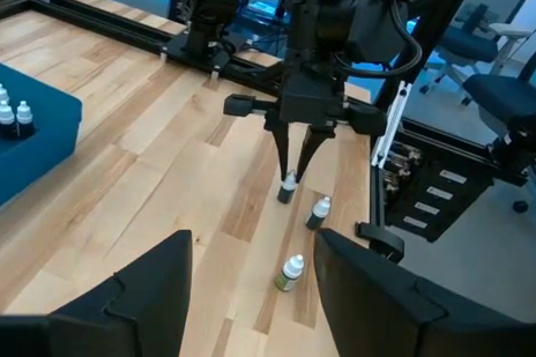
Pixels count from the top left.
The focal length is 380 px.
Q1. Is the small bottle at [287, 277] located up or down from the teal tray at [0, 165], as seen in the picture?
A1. Down.

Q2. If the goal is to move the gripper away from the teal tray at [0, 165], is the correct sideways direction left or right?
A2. Right.

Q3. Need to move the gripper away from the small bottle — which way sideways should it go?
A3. Left.

